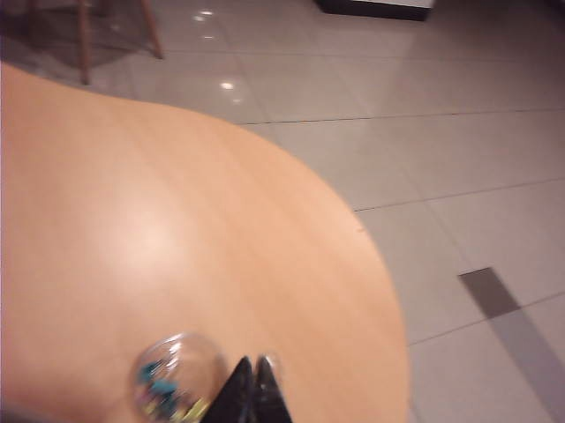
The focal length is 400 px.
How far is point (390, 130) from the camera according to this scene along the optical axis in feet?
7.080

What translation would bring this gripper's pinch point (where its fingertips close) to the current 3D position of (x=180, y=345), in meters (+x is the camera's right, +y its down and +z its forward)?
(-0.125, 0.131, 0.407)

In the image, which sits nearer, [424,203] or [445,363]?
[445,363]

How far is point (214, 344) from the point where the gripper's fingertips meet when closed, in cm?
44.7

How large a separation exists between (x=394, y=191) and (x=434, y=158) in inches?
15.73

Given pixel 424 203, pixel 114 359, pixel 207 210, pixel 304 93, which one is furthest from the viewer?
pixel 304 93

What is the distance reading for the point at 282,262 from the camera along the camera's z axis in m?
0.614

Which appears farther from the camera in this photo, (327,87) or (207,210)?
(327,87)

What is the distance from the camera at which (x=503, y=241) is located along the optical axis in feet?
5.975

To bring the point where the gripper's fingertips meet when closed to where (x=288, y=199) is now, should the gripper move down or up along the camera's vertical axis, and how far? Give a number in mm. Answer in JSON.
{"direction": "up", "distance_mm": 56}

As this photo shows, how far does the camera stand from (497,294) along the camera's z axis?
1618 mm

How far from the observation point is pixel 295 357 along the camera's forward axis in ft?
1.729

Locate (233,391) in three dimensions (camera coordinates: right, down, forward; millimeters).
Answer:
(-11, 37, 83)

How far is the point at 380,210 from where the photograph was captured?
1770 mm

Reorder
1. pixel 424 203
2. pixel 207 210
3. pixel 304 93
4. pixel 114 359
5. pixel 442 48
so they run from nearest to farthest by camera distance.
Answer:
1. pixel 114 359
2. pixel 207 210
3. pixel 424 203
4. pixel 304 93
5. pixel 442 48

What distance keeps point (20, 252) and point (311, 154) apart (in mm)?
1475

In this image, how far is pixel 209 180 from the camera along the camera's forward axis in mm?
681

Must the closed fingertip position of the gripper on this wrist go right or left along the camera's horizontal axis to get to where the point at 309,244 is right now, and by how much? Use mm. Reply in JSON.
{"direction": "right", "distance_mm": 44}

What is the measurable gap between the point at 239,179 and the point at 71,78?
1.525 m

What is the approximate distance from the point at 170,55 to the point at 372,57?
1275mm

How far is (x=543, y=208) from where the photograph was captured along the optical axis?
2.038 meters

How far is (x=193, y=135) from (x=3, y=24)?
1.869 m

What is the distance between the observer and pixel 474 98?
259.5cm

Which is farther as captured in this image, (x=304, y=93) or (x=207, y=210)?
(x=304, y=93)

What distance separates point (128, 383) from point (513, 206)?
2018 mm

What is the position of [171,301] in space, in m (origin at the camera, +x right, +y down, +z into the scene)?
(-0.154, 0.122, 0.534)

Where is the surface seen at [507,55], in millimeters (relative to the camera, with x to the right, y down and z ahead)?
(1716, -1215, 3151)
